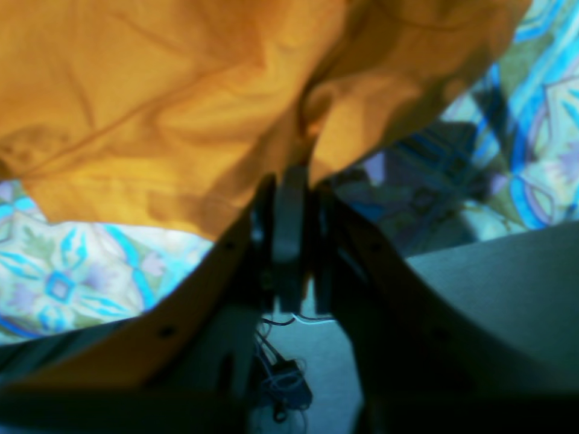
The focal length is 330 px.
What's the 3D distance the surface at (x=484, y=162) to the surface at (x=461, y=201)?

1.7 cm.

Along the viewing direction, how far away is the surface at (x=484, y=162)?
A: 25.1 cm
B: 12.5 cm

B

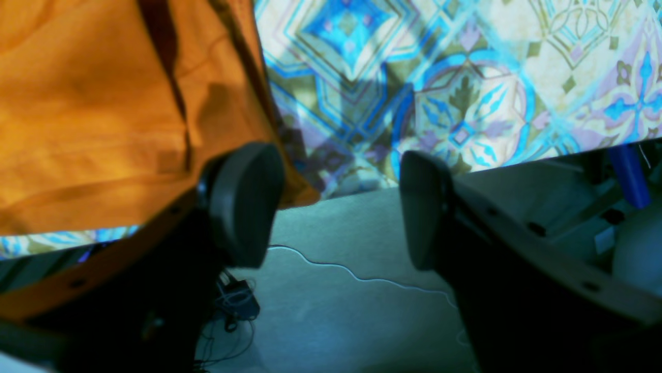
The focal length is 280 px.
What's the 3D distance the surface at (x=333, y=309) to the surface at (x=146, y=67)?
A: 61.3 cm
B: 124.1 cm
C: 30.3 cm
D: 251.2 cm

B

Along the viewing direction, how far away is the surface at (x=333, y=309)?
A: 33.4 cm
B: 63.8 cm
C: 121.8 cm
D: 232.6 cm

C

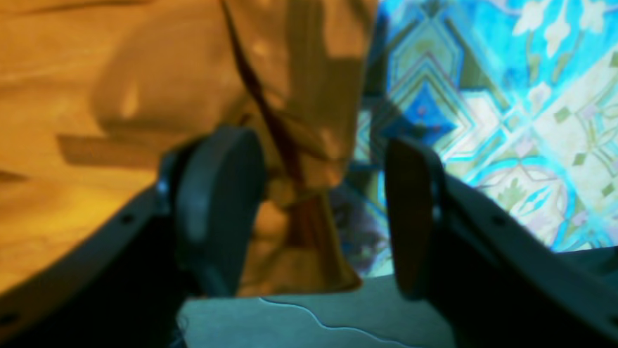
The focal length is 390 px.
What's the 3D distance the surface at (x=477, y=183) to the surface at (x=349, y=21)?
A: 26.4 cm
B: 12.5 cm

B

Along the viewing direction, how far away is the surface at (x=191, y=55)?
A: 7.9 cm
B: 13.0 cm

B

